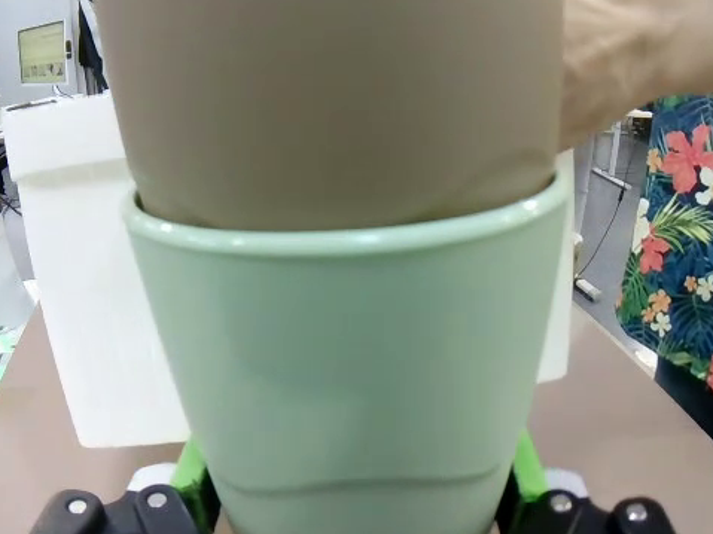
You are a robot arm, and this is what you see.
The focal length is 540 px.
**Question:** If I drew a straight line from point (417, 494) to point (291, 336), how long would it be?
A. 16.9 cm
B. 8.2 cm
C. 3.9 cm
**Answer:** C.

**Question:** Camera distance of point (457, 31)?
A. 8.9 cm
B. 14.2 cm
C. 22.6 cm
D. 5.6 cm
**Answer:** D.

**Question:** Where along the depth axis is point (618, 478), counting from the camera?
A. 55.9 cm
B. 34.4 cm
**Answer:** B.

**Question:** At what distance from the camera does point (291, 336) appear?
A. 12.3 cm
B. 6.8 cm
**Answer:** B.

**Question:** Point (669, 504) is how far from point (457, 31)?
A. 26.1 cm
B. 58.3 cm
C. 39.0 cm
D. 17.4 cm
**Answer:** C.

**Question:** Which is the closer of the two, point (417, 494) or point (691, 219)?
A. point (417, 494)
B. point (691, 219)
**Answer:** A.

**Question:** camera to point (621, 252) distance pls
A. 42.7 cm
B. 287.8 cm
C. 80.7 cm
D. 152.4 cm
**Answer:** B.

